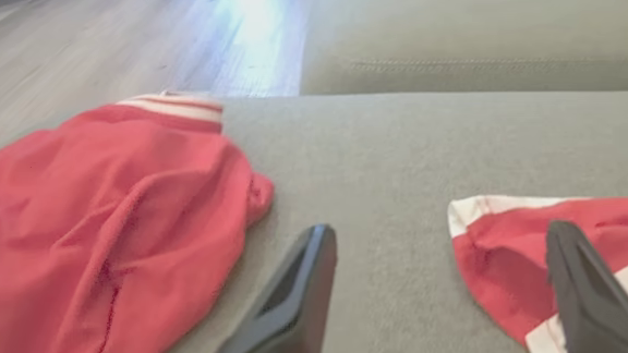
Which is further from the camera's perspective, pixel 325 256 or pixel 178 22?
pixel 178 22

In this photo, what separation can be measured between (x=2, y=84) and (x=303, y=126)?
1.273m

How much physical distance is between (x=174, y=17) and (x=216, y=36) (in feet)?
0.719

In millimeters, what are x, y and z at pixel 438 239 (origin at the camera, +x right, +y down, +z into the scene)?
(68, 34, 284)

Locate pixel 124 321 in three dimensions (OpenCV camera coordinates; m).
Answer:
(-0.077, 0.061, 0.241)

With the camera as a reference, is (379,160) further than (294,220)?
Yes

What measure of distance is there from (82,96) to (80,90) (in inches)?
1.19

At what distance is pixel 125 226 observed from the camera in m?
0.265

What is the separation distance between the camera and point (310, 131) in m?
0.403

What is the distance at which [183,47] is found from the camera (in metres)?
1.612

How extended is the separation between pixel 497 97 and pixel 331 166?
17.4cm

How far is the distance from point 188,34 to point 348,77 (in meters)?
1.182

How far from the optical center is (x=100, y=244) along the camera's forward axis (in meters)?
0.253

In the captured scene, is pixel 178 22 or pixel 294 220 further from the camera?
pixel 178 22

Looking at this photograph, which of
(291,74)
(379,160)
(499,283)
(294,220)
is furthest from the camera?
(291,74)

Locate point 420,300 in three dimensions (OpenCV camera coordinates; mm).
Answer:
(51, 60, 251)

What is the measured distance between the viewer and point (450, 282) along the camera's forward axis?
256 millimetres

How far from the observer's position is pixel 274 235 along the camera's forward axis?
30.3 centimetres

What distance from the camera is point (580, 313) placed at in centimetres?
7.6

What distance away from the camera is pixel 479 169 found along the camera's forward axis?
1.094 feet

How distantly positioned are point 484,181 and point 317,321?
254mm

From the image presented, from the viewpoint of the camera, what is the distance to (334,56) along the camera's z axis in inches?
25.52

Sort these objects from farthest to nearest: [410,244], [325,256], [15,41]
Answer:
[15,41]
[410,244]
[325,256]
